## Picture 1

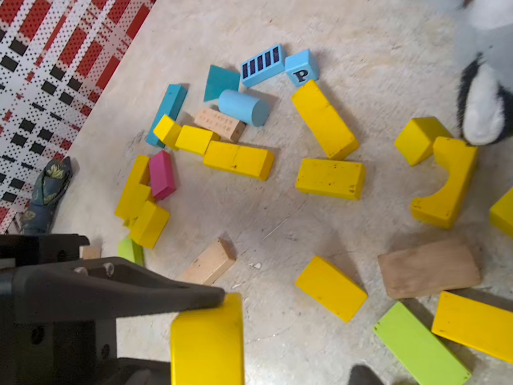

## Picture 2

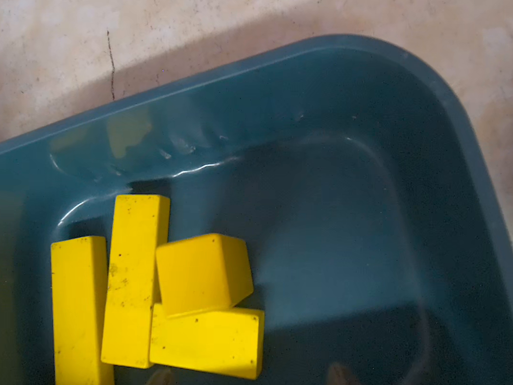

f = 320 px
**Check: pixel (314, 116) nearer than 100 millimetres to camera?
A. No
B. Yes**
A

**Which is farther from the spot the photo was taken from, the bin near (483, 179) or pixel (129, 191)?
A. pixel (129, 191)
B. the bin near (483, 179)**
A

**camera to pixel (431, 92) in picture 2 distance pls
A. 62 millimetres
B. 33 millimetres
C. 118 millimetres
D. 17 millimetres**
C

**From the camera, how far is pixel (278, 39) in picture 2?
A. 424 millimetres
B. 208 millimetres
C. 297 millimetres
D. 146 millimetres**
B

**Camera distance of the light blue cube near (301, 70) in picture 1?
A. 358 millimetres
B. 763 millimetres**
A

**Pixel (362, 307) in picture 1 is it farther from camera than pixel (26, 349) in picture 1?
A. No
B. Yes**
B

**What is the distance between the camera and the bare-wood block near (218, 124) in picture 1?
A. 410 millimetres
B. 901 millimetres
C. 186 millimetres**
A

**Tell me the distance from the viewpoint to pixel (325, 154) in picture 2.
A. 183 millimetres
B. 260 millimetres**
A

